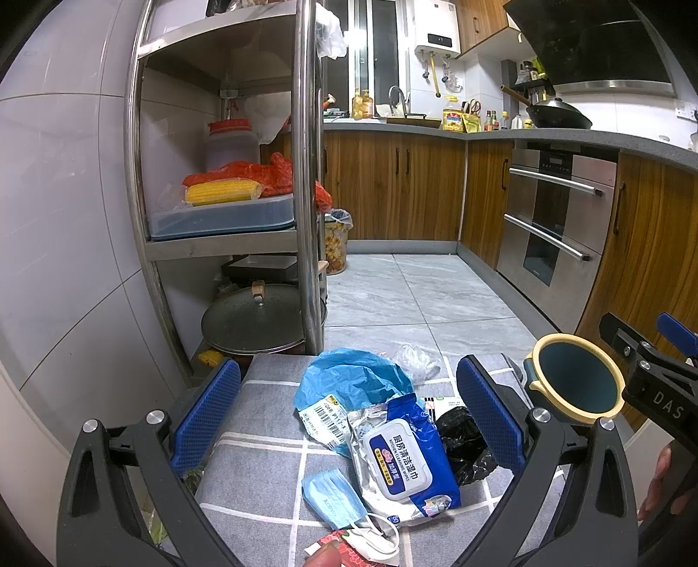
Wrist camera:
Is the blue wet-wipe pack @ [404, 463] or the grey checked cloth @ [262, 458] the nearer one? The blue wet-wipe pack is closest.
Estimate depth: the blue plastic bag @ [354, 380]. Approximately 386mm.
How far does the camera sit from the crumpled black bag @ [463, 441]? About 266mm from the camera.
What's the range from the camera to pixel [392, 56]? It's about 1617mm away.
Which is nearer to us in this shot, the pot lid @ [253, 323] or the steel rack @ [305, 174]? The steel rack, I think.
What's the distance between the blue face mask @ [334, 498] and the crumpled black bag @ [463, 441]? 169mm
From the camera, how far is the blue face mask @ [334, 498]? It's 242mm away.
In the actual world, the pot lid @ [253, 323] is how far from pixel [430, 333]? ~633mm
